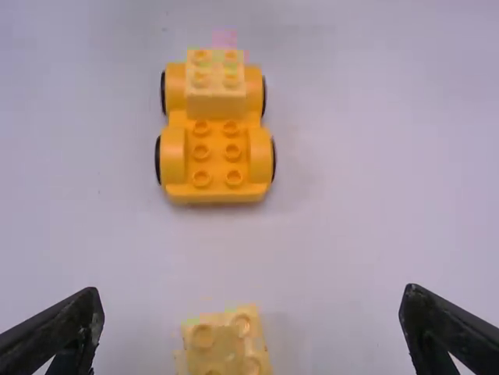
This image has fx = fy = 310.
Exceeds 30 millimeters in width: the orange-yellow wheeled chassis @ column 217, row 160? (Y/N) Y
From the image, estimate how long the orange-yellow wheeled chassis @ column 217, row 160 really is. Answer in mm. About 85 millimeters
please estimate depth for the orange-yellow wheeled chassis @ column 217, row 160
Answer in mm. About 159 millimeters
